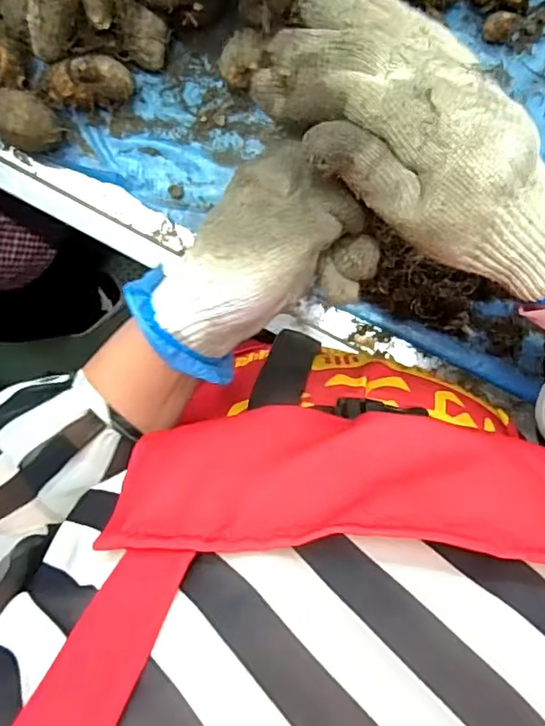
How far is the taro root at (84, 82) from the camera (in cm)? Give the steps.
Endpoints: (46, 87), (132, 77)
Actual span: about 7.2 cm
Span in pixels = sqrt((132 - 46)^2 + (87 - 77)^2) = 87 px
Focal length: about 560 px
Depth = focal length * actual span / span in pixels = 560 * 7.2 / 87 = 46.3 cm
